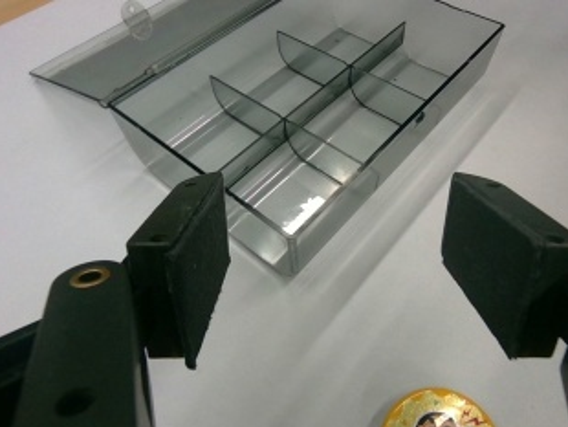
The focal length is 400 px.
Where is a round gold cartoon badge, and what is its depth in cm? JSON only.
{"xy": [435, 415], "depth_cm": 14.4}
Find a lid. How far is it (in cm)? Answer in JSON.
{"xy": [169, 32], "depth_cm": 30.5}
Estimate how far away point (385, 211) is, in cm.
20.9
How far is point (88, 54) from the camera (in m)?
0.293
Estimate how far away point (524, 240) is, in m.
0.074
